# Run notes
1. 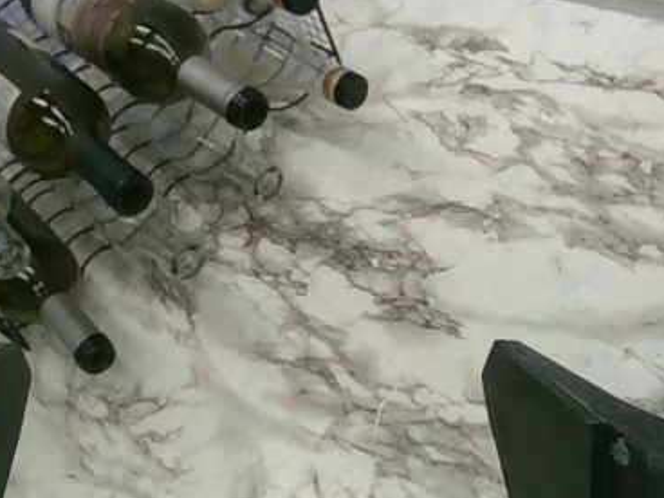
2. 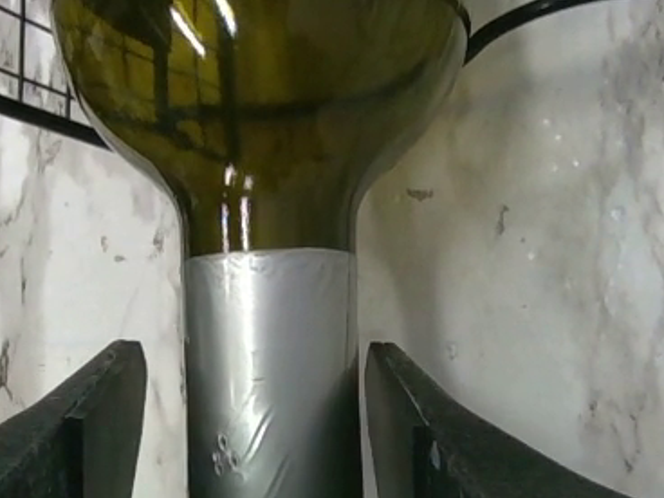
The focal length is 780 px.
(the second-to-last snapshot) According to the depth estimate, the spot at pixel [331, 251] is 60.4 centimetres from the camera.
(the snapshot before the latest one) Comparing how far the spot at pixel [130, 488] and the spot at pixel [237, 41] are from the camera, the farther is the spot at pixel [237, 41].
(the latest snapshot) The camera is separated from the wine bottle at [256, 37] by 11.4 centimetres.
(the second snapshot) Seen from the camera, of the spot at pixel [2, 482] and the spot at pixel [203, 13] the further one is the spot at pixel [203, 13].
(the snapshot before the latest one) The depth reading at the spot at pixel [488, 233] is 57.6 centimetres.
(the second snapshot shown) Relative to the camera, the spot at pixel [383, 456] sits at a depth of 12.2 centimetres.
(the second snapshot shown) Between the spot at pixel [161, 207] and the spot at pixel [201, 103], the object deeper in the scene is the spot at pixel [161, 207].
